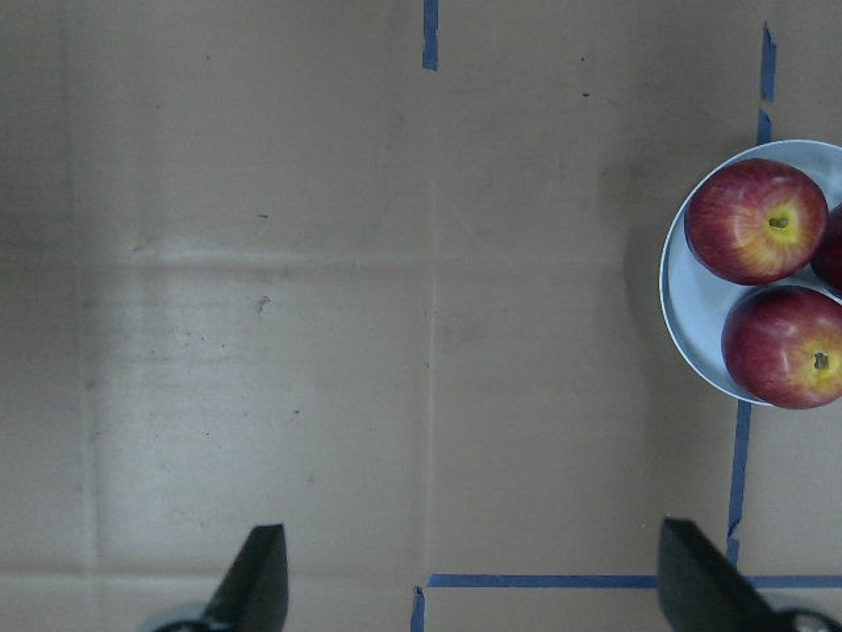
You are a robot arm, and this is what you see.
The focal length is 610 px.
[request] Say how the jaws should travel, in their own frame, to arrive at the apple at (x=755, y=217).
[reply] 18.3 cm right, 9.3 cm up, 21.3 cm forward.
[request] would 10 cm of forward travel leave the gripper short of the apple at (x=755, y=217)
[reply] Yes.
